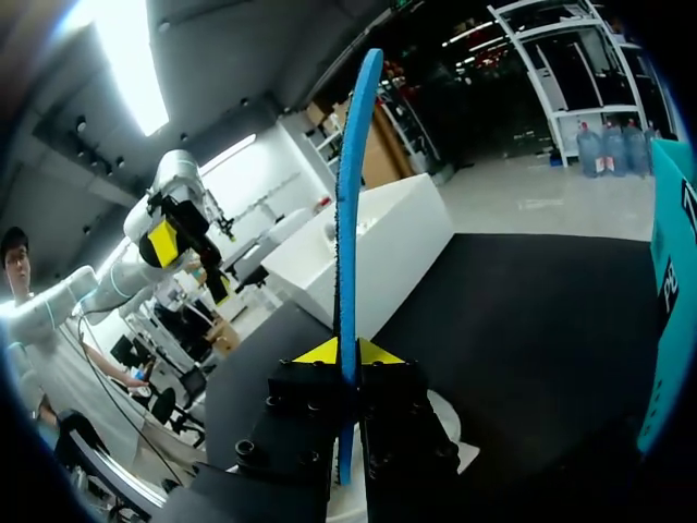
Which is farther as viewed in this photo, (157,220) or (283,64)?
(283,64)

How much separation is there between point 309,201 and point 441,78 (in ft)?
11.578

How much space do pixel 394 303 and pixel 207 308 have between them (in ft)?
14.130

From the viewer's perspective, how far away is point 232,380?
459 millimetres

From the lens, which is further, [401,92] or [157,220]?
[401,92]

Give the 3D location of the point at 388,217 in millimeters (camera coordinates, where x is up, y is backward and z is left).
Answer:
(60, -345, -57)

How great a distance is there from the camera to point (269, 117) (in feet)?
13.487

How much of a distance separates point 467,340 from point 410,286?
15.4cm

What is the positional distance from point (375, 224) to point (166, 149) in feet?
15.954

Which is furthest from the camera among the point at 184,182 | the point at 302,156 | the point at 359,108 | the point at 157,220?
the point at 302,156

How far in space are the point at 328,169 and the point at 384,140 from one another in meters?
2.186

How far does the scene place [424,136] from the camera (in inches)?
114.89

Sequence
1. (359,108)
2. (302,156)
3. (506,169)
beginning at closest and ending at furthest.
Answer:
(359,108), (506,169), (302,156)

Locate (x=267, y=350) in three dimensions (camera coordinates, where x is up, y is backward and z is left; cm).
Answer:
(-22.4, -49.8, 20.0)

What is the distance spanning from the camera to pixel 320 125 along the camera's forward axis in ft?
14.523

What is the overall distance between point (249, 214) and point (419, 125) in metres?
3.172

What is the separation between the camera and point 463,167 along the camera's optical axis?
308.3 centimetres

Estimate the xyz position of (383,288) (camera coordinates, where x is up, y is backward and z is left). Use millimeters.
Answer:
(-48, -351, -51)

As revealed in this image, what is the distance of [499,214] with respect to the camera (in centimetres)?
170.4

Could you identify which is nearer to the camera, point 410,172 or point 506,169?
point 506,169

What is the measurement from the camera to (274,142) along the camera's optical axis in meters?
4.295

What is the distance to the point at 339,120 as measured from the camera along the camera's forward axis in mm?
3245

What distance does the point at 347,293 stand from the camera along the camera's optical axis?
84 mm
